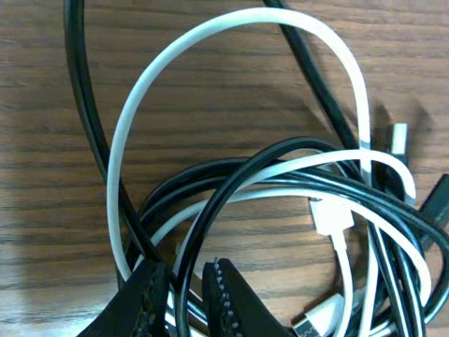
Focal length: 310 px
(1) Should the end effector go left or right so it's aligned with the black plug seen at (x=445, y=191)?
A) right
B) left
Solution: A)
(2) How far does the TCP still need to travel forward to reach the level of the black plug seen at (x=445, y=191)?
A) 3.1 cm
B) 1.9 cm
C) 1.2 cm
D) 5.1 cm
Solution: A)
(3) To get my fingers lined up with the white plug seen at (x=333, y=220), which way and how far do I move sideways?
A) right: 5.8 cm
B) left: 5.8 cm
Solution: A)
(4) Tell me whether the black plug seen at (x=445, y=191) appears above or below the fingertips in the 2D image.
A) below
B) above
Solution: B)
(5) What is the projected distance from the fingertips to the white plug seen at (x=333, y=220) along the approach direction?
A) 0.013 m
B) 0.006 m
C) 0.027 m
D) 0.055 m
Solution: C)
